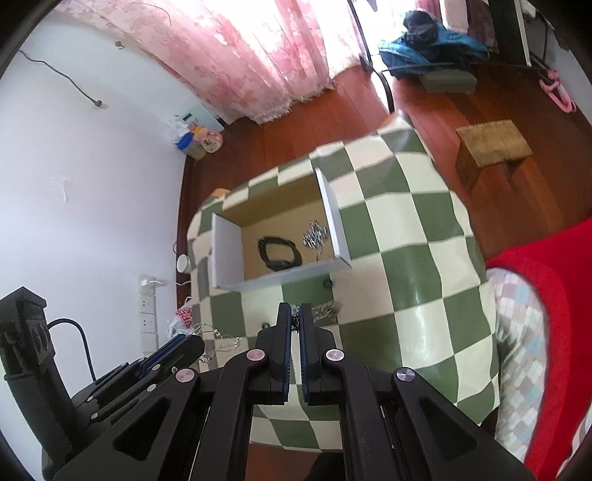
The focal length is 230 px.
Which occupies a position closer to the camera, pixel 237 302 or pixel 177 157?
pixel 237 302

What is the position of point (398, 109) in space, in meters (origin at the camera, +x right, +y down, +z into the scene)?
(0.493, -0.674, 0.847)

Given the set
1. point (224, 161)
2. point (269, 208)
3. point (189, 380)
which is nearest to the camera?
point (189, 380)

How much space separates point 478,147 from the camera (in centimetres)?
47.4

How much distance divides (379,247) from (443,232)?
0.351 feet

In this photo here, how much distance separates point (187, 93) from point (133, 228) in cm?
88.9

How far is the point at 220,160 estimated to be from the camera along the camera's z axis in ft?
4.183

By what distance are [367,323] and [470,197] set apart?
727 millimetres

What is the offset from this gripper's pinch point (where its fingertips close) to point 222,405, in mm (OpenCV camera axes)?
(-21, 7, -78)

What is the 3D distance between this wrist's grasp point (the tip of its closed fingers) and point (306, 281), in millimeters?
195

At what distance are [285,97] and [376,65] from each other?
0.550 m

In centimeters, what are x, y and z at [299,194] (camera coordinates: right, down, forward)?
(0.7, -8.3, 32.6)

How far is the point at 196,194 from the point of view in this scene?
1291 mm

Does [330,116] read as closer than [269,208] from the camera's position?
No

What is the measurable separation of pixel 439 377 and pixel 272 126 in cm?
131.3

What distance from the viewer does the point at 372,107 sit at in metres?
0.910

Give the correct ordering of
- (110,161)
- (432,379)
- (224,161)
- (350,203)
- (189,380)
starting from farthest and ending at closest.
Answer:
(224,161)
(110,161)
(350,203)
(432,379)
(189,380)

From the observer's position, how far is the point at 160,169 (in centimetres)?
112.7

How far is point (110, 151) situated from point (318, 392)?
1315mm

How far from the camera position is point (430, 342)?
234 mm

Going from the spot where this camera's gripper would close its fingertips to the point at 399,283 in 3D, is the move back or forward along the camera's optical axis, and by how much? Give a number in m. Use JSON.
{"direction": "forward", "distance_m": 0.137}

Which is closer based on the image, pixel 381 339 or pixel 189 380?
pixel 189 380

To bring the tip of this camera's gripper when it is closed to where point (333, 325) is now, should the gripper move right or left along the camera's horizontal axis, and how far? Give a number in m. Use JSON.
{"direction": "right", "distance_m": 0.051}

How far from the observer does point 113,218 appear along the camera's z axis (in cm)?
79.3

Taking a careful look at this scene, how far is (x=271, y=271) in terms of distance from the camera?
35.0 centimetres

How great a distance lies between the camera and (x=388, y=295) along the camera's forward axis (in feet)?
0.882

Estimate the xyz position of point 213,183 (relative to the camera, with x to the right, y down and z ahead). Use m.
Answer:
(-0.475, -0.400, 1.242)
